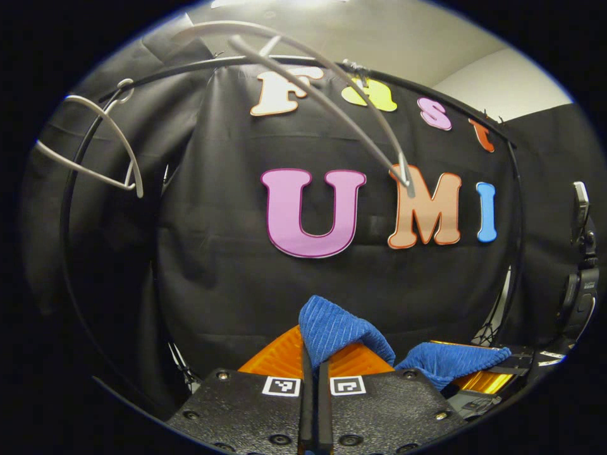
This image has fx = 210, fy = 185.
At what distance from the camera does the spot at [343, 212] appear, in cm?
56.9

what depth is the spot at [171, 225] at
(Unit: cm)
52.0

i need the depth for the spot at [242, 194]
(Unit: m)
0.573

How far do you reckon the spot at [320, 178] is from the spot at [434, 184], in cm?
39.3

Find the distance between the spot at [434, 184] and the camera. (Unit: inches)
22.4

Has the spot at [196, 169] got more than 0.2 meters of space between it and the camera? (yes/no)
Yes

